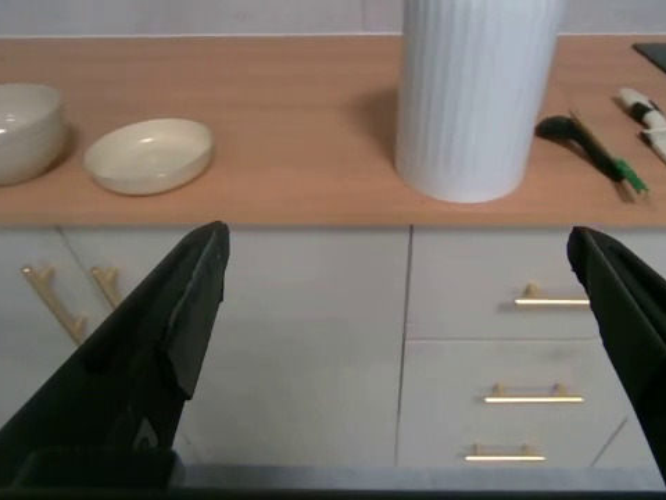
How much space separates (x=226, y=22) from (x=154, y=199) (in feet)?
1.893

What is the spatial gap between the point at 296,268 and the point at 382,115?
0.243 meters

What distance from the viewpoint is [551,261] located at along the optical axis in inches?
20.03

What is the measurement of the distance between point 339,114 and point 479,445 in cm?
66.7

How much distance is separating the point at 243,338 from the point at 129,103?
38.2 centimetres

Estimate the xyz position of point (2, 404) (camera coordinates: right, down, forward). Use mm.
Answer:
(-589, 277, 858)

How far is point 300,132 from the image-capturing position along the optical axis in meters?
0.591

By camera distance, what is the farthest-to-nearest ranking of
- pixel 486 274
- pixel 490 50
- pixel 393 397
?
1. pixel 393 397
2. pixel 486 274
3. pixel 490 50

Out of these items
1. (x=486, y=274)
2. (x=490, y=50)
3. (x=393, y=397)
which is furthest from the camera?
(x=393, y=397)

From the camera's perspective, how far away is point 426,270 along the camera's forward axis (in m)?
0.528

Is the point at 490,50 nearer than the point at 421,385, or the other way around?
the point at 490,50

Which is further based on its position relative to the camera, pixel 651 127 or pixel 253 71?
pixel 253 71

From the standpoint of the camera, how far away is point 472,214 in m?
0.450

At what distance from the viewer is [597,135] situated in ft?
1.826

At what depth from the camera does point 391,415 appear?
787mm

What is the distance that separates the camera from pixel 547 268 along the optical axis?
517 millimetres

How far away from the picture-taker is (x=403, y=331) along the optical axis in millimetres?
614

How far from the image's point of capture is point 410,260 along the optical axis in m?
0.518

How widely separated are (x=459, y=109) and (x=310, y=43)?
1.843ft

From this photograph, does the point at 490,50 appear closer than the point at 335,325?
Yes

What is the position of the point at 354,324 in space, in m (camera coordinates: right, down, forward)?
(0.031, 0.100, 0.610)

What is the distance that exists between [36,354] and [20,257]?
0.232 metres

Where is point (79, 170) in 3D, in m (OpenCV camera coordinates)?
(-0.291, -0.092, 0.549)
